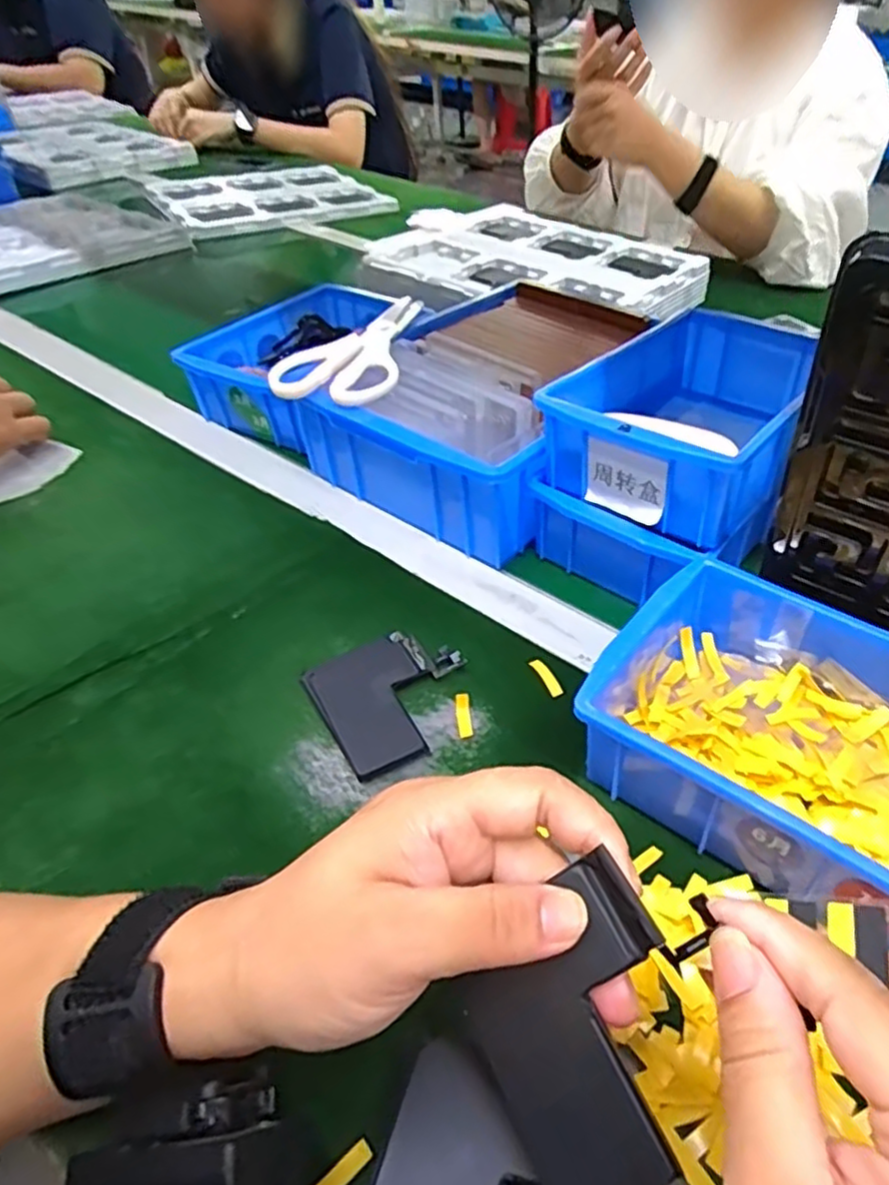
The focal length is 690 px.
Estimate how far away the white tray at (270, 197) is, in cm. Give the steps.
Edges: (164, 213), (392, 196)
Real span: about 36.9 cm
Apparent span = sqrt((392 - 164)^2 + (213 - 196)^2) = 229 px
Distance from the camera = focal length * real span / apparent span = 690 * 36.9 / 229 = 111.2 cm
